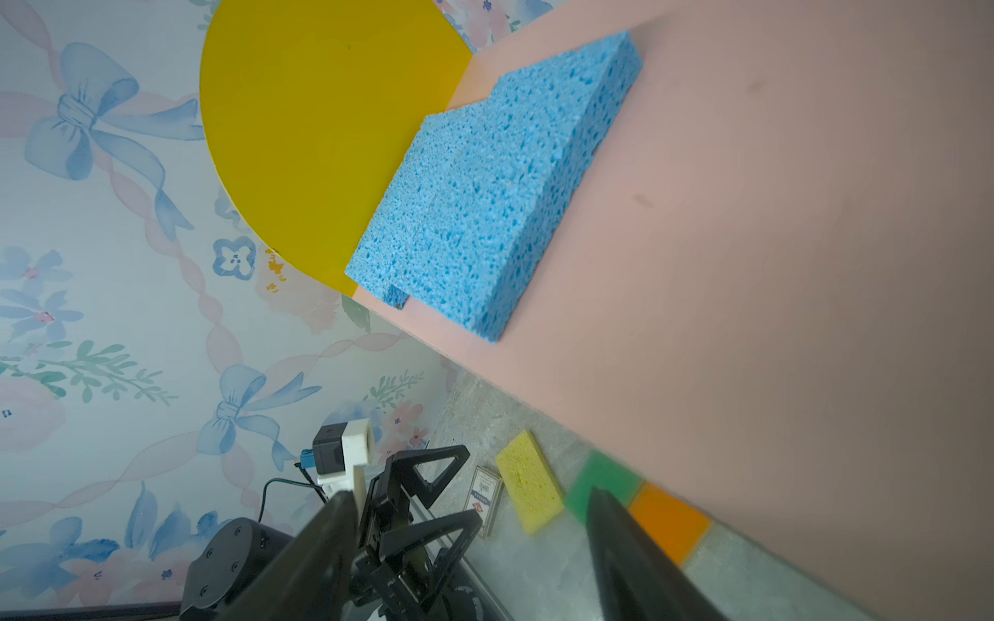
[request] Up or down, and how much, to bring the fingers in line with the yellow underside at <326, 78> in the wrist camera picture? Reply in plain English.
[reply] The tool-frame vertical offset from the gripper line to the yellow underside at <326, 78> comes out to 11.1 centimeters up.
[request] Relative to the gripper, how far over to the left or right is the yellow underside at <326, 78>? Reply in plain English.
[reply] Measured left/right from the fingertips, the yellow underside at <326, 78> sits 8.6 centimeters to the left.
[request] What's the lateral misalignment of the green sponge at <605, 475> relative to the jaws? Reply in plain English.
[reply] The lateral move that lines the hand up with the green sponge at <605, 475> is 18.1 centimeters to the right.
[request] How far ahead, along the approach direction, is the green sponge at <605, 475> from the gripper fingers? Reply in plain English.
[reply] The approach-axis offset between the TCP and the green sponge at <605, 475> is 25.2 centimeters.
